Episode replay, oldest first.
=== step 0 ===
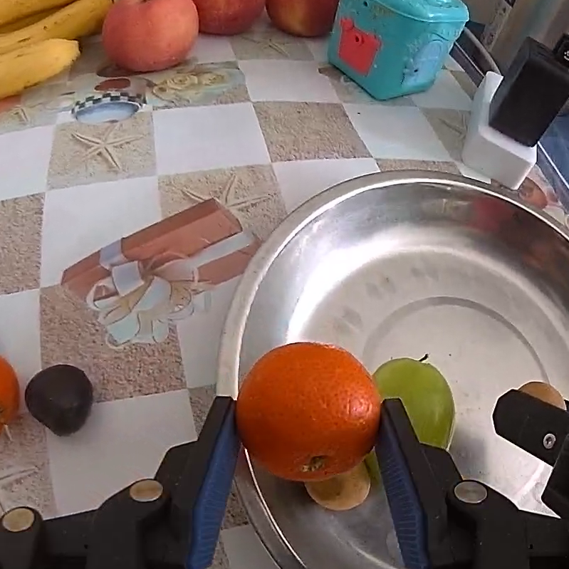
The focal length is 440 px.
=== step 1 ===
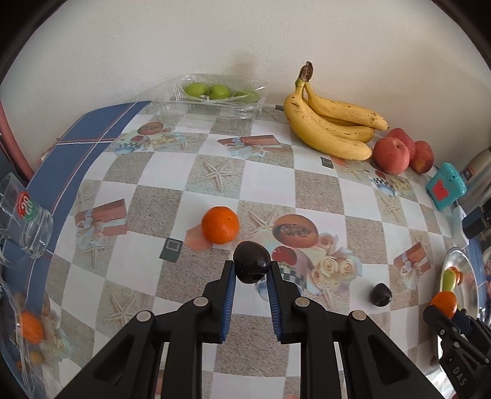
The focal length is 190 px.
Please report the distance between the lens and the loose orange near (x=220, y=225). About 17.0 cm
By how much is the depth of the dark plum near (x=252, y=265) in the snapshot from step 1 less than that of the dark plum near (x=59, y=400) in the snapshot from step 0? 4.0 cm
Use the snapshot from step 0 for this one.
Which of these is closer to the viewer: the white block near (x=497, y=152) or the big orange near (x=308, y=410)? The big orange
